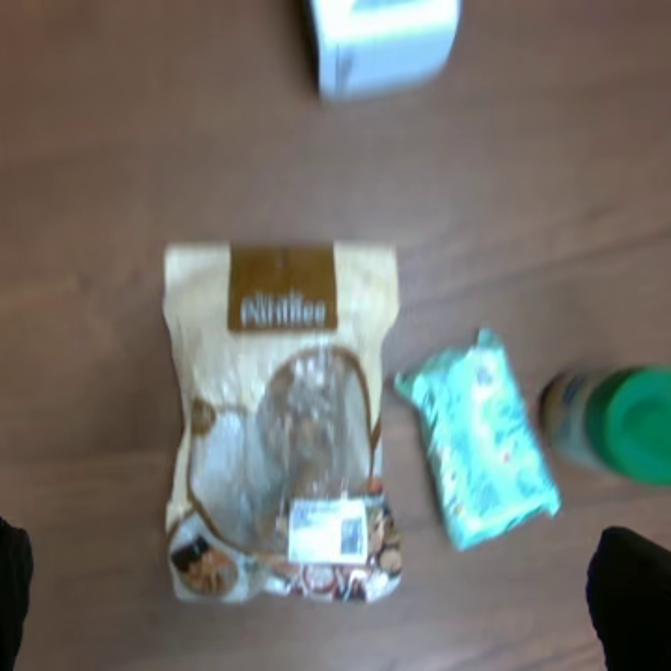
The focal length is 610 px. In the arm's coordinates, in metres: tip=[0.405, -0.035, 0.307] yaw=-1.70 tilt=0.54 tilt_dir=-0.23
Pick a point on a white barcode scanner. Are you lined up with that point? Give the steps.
White barcode scanner: pixel (384, 38)
Where the gripper would land: (274, 428)
Offset right in the picture ≈ 0.063 m
Offset up in the picture ≈ 0.236 m
Picture right, in the arm's axes = (cos(yaw), sin(yaw)) = (cos(-1.70), sin(-1.70)) = (-0.129, -0.992)
Picture up, in the arm's axes = (-sin(yaw), cos(yaw)) = (0.992, -0.129)
Move = offset right × picture right + offset up × picture up = 0.063 × (-0.129, -0.992) + 0.236 × (0.992, -0.129) = (0.226, -0.093) m
Target = tip + move = (0.405, -0.035) + (0.226, -0.093) = (0.631, -0.128) m
Distance to move = √(0.226² + (-0.093)²) = 0.244 m
Lined up (within 0.02 m)? 0.244 ≥ 0.02, so no
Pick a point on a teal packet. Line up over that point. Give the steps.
Teal packet: pixel (496, 491)
Where the gripper would land: (274, 428)
Offset right in the picture ≈ 0.141 m
Offset up in the picture ≈ -0.039 m
Picture right, in the arm's axes = (cos(yaw), sin(yaw)) = (cos(-1.70), sin(-1.70)) = (-0.129, -0.992)
Picture up, in the arm's axes = (-sin(yaw), cos(yaw)) = (0.992, -0.129)
Move = offset right × picture right + offset up × picture up = 0.141 × (-0.129, -0.992) + (-0.039) × (0.992, -0.129) = (-0.057, -0.135) m
Target = tip + move = (0.405, -0.035) + (-0.057, -0.135) = (0.348, -0.170) m
Distance to move = √((-0.057)² + (-0.135)²) = 0.147 m
Lined up already (within 0.02 m)? 0.147 ≥ 0.02, so no
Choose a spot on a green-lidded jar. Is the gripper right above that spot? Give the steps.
Green-lidded jar: pixel (629, 418)
Where the gripper would land: (274, 428)
Offset right in the picture ≈ 0.195 m
Offset up in the picture ≈ 0.009 m
Picture right, in the arm's axes = (cos(yaw), sin(yaw)) = (cos(-1.70), sin(-1.70)) = (-0.129, -0.992)
Picture up, in the arm's axes = (-sin(yaw), cos(yaw)) = (0.992, -0.129)
Move = offset right × picture right + offset up × picture up = 0.195 × (-0.129, -0.992) + 0.009 × (0.992, -0.129) = (-0.016, -0.195) m
Target = tip + move = (0.405, -0.035) + (-0.016, -0.195) = (0.389, -0.230) m
Distance to move = √((-0.016)² + (-0.195)²) = 0.196 m
Lined up (within 0.02 m)? 0.196 ≥ 0.02, so no
